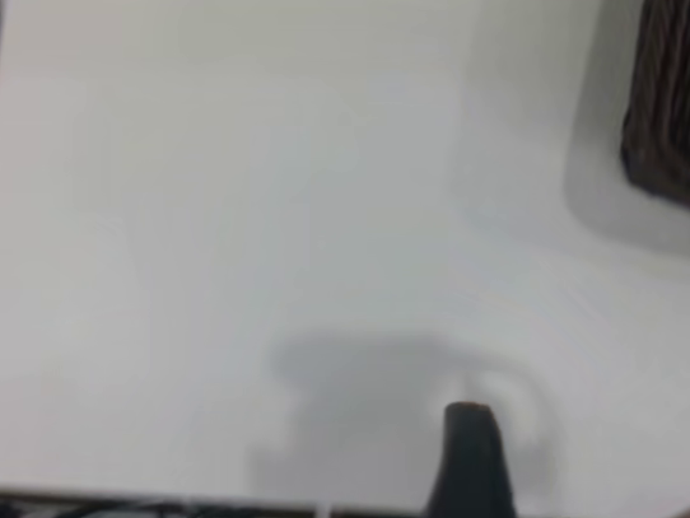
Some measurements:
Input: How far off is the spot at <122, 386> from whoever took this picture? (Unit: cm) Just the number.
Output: 46.4
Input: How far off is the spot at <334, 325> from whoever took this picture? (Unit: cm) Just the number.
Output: 45.6
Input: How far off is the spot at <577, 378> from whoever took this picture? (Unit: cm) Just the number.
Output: 43.6
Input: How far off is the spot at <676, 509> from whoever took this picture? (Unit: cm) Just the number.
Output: 42.0
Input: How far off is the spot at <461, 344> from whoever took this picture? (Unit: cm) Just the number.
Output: 44.6
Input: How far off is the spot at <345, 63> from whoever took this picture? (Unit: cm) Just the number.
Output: 47.7
